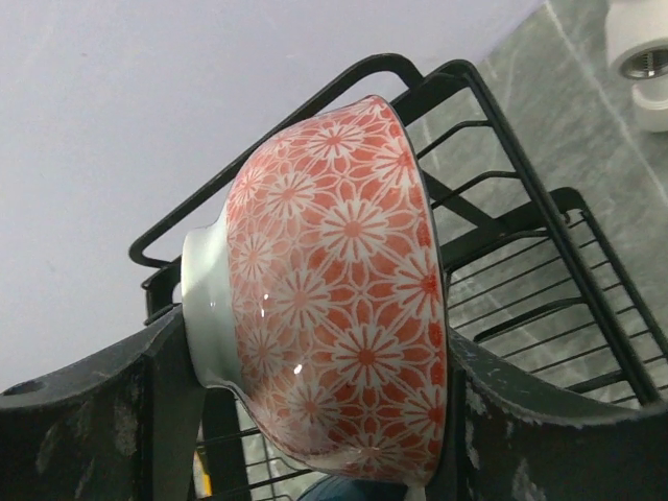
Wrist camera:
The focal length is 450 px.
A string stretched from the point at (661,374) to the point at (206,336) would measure 330 mm.
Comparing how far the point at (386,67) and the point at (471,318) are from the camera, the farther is the point at (471,318).
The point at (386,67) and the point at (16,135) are 294 mm apart.
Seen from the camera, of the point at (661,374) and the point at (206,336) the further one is the point at (661,374).
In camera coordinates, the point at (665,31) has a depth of 209 mm.
